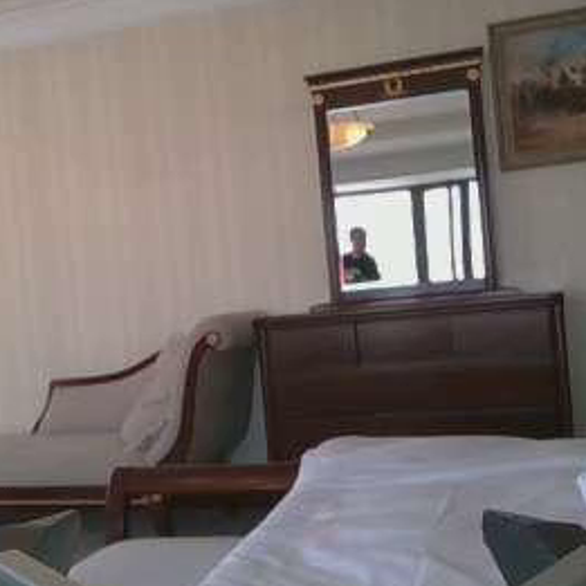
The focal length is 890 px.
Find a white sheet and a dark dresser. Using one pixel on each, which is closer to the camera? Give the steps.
White sheet: pixel (378, 526), depth ≈ 124.3 cm
Dark dresser: pixel (472, 364), depth ≈ 327.6 cm
Comparison: 124.3 < 327.6
Closer to the camera: white sheet
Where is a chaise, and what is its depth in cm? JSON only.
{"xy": [178, 405], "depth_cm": 337.9}
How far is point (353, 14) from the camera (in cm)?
381.7
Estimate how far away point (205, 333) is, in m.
3.319
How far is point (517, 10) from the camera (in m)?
3.615
